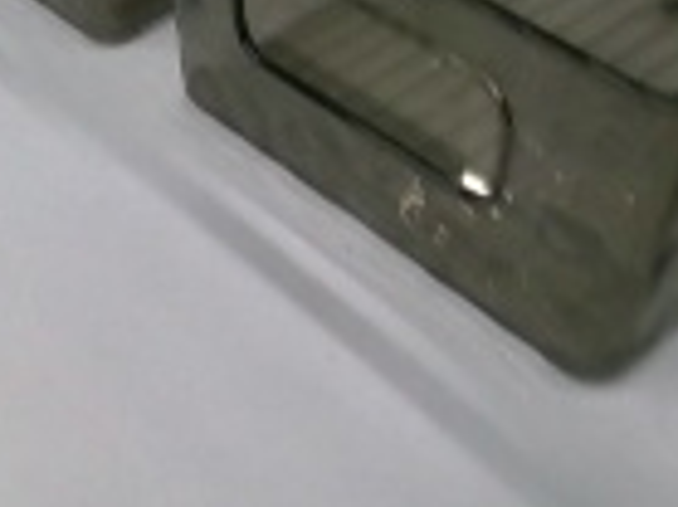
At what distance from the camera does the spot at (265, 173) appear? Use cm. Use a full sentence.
In this image, the depth of the spot at (265, 173) is roughly 28.6 cm.
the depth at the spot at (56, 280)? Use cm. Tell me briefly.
The scene depth at the spot at (56, 280) is 26.0 cm.
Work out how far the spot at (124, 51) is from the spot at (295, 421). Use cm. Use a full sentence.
distance from the spot at (124, 51) to the spot at (295, 421) is roughly 14.8 cm
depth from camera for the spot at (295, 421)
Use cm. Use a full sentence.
The camera is separated from the spot at (295, 421) by 23.1 cm.
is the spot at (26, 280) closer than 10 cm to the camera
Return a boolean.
false
